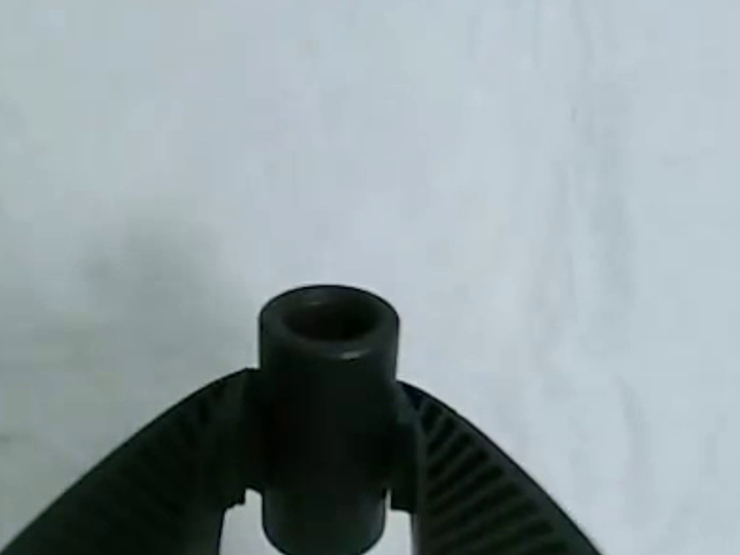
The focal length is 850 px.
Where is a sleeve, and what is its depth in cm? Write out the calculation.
Location: (331, 348)
Endpoints: (255, 424), (406, 424)
Apparent span = 406 - 255 = 151 px
Actual span ≈ 2.2 cm
Depth = focal length × actual span / apparent span = 850 × 2.2 / 151 = 12.4 cm
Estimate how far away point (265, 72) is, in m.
0.18
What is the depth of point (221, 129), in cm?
18.1
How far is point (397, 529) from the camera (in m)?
0.17
